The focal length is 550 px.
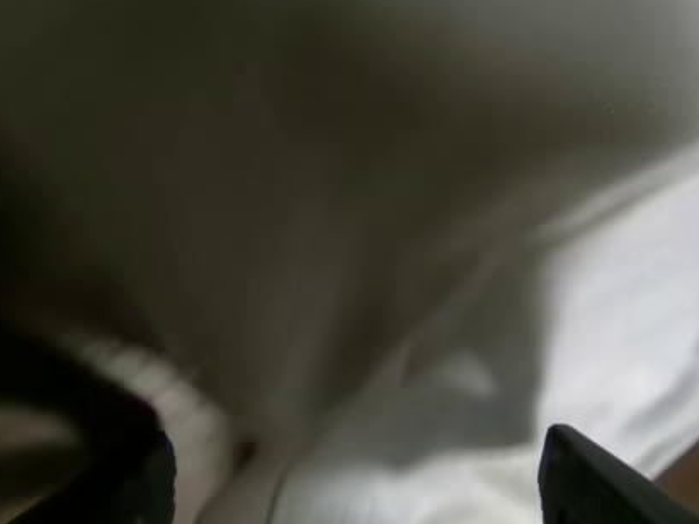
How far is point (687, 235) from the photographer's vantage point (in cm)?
15.0

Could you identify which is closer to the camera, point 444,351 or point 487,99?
point 487,99

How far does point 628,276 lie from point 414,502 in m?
0.081

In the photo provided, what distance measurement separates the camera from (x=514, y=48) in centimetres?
9.6

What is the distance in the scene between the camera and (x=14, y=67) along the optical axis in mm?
63

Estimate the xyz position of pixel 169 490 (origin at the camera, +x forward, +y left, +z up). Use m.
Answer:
(0.094, 0.031, -0.039)

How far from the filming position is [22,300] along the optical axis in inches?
2.92

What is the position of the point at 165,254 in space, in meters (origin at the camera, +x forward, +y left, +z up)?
(0.081, 0.027, 0.001)

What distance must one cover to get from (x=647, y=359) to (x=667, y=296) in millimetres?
23

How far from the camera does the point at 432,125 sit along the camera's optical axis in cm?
9.4

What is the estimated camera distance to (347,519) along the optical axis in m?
0.131

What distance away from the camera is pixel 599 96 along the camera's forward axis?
0.362 feet

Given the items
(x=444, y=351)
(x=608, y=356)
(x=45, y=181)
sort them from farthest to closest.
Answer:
(x=608, y=356) → (x=444, y=351) → (x=45, y=181)

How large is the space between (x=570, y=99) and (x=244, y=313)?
74 millimetres

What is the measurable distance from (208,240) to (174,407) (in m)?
0.031

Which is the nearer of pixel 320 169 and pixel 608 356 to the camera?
pixel 320 169

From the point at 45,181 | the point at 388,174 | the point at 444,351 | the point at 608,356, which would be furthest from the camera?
the point at 608,356

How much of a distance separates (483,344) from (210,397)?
0.063 meters

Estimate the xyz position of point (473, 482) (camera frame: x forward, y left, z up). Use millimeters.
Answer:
(152, -34, -60)

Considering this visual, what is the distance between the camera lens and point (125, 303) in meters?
0.082

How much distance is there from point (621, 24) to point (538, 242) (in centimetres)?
4.5

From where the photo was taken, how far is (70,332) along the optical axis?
79 millimetres

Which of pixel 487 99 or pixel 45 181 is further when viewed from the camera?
pixel 487 99
